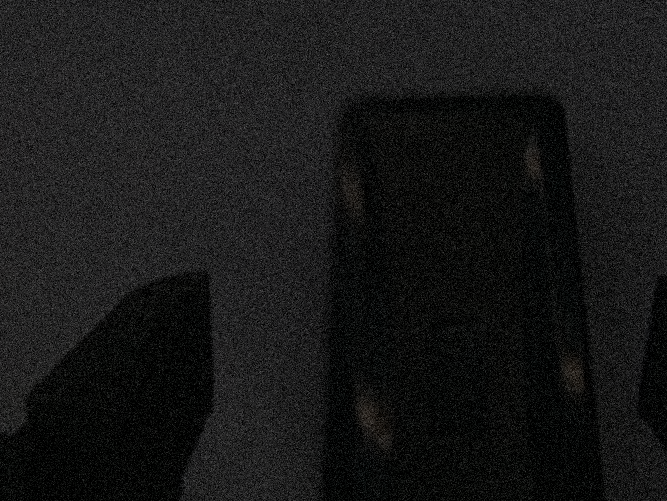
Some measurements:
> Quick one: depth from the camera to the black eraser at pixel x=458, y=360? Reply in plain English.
It's 12.3 cm away.
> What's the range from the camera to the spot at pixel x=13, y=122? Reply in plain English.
The depth is 19.4 cm.
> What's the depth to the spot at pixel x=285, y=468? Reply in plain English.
About 14.5 cm.
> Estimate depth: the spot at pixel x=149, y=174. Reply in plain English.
The depth is 18.0 cm.
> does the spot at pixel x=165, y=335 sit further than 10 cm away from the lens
no
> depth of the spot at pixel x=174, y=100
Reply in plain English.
About 18.9 cm.
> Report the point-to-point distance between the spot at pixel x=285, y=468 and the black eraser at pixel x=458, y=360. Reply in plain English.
It comes to 4.9 cm.
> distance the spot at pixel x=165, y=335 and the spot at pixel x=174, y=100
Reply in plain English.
The distance is about 12.1 cm.
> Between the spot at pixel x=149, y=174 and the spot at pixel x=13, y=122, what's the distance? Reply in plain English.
Best guess: 4.7 cm.
